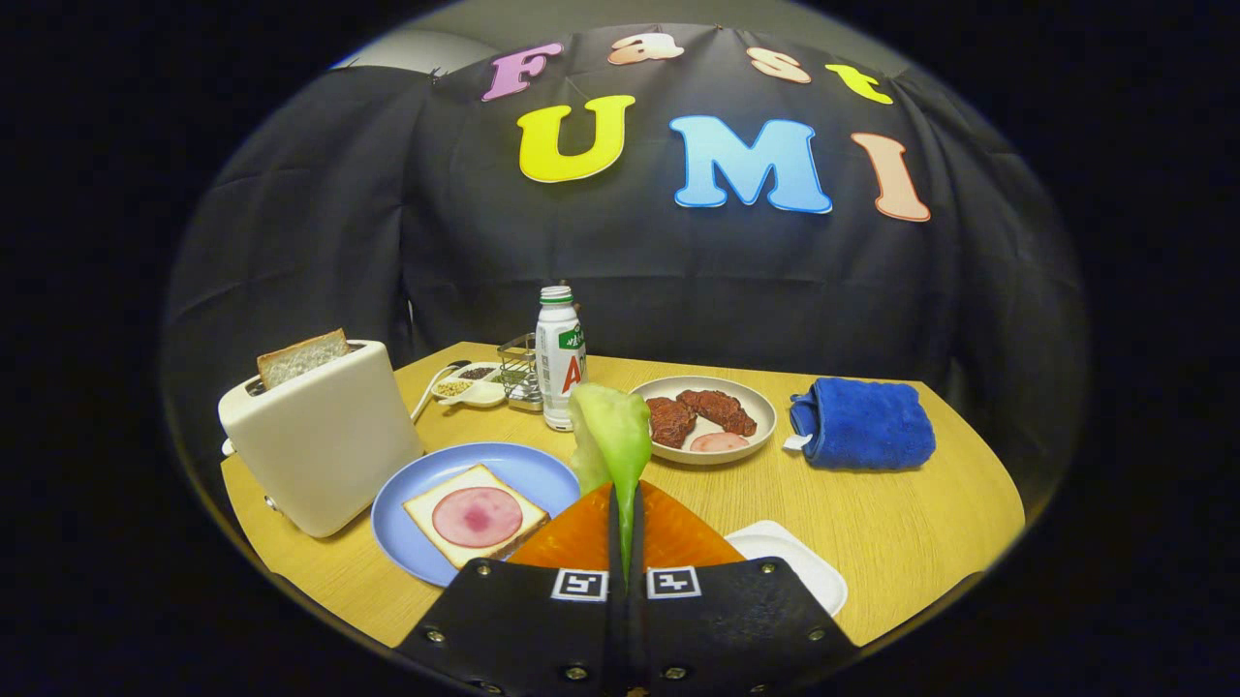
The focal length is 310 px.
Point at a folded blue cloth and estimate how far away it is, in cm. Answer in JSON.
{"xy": [862, 423], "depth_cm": 27.6}
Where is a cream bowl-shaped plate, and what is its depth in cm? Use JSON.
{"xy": [766, 411], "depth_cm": 39.1}
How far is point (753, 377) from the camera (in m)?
0.562
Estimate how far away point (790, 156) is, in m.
0.474
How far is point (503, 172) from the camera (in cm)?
62.3
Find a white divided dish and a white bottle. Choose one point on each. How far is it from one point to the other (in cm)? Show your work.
White divided dish: at (470, 381), depth ≈ 51.3 cm
White bottle: at (558, 357), depth ≈ 37.4 cm
Difference across the image ≈ 20.9 cm
Depth difference = 51.3 − 37.4 = 13.9 cm
Distance = √(difference across the image² + depth difference²) = √(20.9² + 13.9²) = 25.1 cm
